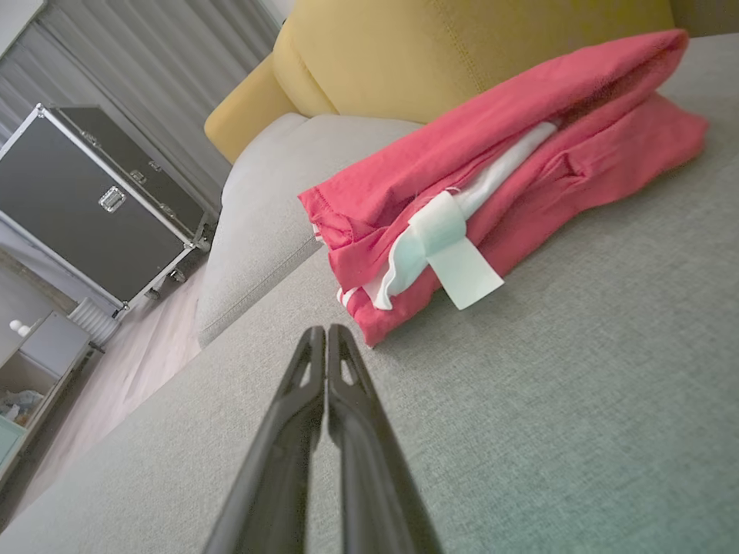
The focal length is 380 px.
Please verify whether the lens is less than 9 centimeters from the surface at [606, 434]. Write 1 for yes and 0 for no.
0

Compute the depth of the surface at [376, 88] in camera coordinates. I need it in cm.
That's 83.0 centimeters.

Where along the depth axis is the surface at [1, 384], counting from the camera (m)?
Depth: 2.057 meters.

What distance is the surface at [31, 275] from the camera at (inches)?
102.4 inches, roughly.

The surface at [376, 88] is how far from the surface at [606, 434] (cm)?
It comes to 82.9 centimeters.

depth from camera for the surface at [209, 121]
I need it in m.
Close to 2.574 meters.

